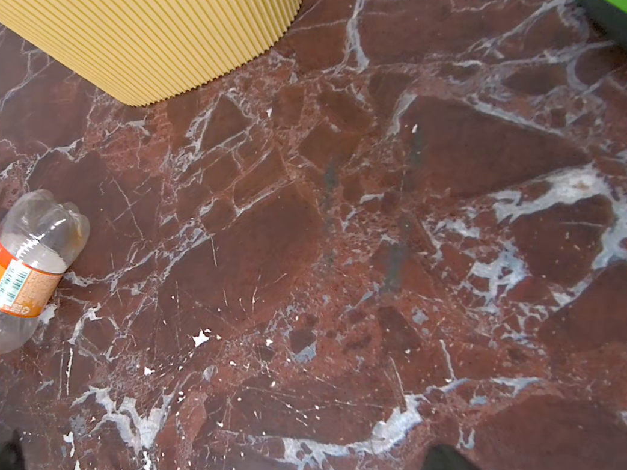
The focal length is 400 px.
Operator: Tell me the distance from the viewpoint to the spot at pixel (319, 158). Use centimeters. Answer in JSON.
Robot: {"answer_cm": 29.1}
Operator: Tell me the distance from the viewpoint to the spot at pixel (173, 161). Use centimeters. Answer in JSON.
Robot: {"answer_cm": 31.9}
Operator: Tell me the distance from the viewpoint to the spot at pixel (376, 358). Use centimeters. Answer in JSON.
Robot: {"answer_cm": 25.7}
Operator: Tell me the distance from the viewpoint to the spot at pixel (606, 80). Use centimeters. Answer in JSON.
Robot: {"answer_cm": 26.4}
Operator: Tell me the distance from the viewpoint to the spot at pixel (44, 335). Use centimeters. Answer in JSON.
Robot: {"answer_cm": 31.4}
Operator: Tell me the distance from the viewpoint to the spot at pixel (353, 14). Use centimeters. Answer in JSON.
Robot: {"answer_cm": 30.8}
